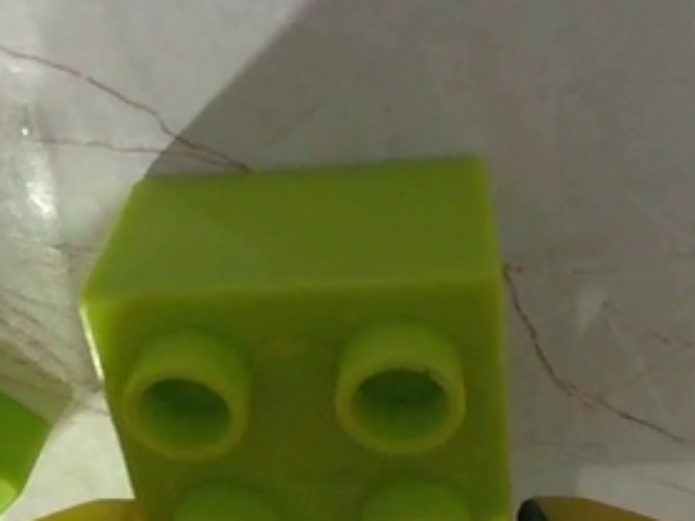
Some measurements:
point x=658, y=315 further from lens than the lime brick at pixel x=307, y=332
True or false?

True.

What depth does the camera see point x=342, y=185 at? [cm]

Somewhere near 8 cm.

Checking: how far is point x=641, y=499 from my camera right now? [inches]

Somewhere near 4 in.

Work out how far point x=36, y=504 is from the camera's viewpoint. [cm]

Close to 11 cm.

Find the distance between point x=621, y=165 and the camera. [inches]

Roughly 3 in from the viewpoint.

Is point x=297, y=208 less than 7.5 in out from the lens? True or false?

True.

